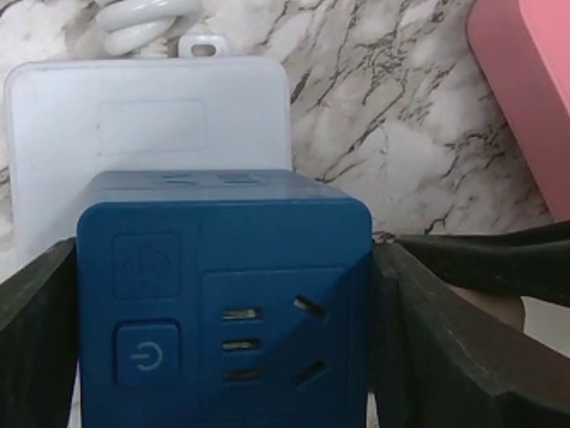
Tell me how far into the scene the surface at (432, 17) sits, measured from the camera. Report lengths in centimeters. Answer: Roughly 22.6 cm.
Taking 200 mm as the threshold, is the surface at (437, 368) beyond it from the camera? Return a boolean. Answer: False
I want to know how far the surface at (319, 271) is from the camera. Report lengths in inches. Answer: Roughly 5.3 in.
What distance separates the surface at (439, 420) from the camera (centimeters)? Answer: Roughly 9.6 cm.
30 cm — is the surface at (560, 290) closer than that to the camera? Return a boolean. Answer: True
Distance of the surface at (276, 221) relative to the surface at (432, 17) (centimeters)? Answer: Roughly 12.7 cm.
